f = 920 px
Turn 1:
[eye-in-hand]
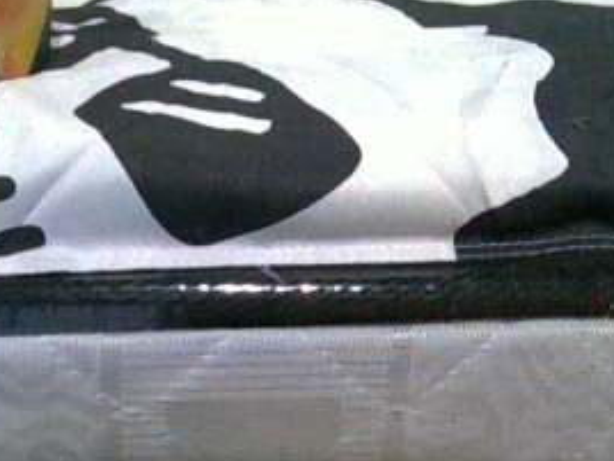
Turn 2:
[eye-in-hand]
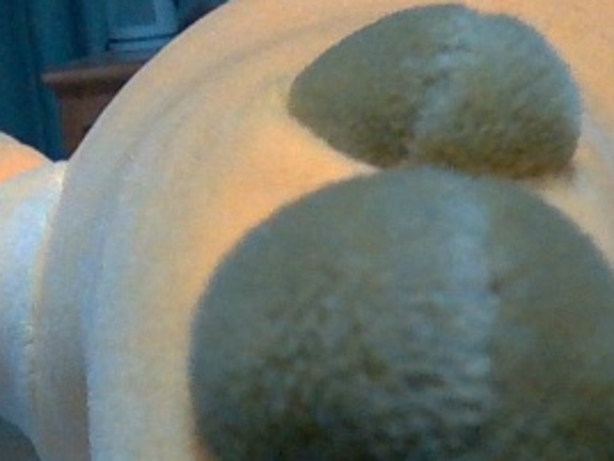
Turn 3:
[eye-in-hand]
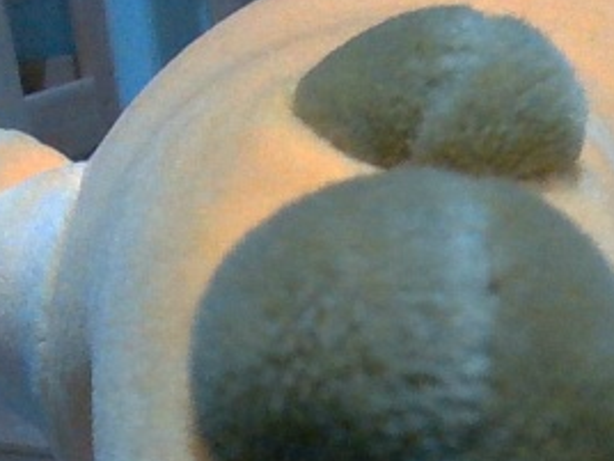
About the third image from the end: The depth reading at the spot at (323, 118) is 0.268 metres.
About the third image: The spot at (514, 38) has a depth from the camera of 0.067 metres.
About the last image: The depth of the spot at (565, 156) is 0.068 metres.
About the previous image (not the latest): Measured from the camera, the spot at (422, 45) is 0.065 metres away.
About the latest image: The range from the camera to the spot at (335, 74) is 0.071 metres.
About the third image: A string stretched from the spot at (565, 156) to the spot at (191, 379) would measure 0.031 metres.
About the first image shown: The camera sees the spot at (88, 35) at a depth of 0.350 metres.
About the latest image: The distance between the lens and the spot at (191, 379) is 0.060 metres.
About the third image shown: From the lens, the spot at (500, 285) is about 0.054 metres away.
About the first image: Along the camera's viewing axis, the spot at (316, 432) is 0.249 metres out.
